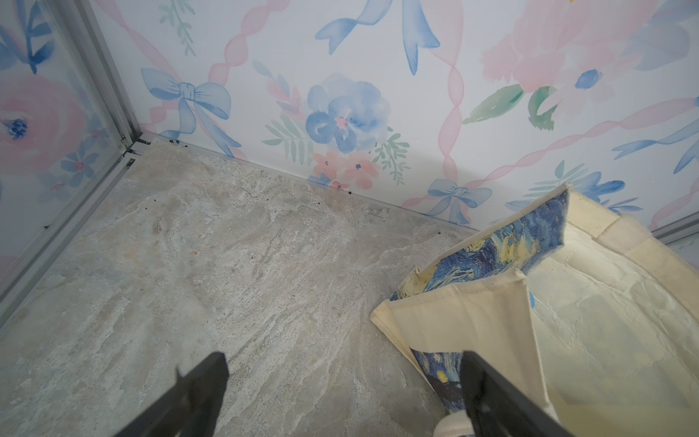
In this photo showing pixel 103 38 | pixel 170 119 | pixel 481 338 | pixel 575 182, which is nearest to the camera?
pixel 481 338

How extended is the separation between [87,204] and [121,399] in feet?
0.991

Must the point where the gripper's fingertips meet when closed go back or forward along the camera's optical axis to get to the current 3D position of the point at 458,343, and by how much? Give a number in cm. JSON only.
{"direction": "forward", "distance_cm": 16.6}

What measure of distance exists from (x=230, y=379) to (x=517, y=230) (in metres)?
0.393

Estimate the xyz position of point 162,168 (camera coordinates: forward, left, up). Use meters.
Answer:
(0.440, 0.327, 0.091)

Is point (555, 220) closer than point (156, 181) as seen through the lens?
Yes

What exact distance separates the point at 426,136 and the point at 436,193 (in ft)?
0.492

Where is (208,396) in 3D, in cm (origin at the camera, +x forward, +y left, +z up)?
(8.1, 4.5, -5.4)

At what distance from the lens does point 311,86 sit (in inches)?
15.83

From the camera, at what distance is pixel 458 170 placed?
515 mm

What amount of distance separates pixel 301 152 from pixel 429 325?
377 mm

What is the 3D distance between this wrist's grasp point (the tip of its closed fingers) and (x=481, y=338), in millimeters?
191

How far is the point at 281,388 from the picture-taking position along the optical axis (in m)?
0.330

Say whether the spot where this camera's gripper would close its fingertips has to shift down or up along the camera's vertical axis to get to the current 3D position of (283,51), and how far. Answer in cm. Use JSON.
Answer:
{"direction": "up", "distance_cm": 29.1}

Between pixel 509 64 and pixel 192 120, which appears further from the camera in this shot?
pixel 192 120

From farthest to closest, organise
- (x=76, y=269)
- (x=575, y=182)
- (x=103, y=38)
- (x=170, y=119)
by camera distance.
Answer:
(x=575, y=182)
(x=170, y=119)
(x=103, y=38)
(x=76, y=269)

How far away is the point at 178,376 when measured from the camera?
304 mm

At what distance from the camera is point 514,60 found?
1.168ft

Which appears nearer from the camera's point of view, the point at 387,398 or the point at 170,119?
the point at 387,398

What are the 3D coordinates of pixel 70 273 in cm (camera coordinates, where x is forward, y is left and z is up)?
(32.3, 36.4, -6.3)

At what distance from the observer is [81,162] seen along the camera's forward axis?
0.416 m

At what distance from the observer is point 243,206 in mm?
450

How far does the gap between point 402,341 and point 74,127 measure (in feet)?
2.030

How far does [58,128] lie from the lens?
36.6 centimetres

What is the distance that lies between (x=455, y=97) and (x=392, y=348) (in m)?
0.400

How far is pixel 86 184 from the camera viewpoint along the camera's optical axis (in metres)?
0.433

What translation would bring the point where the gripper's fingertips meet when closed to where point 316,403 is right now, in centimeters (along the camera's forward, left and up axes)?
(23.8, 3.8, -18.1)
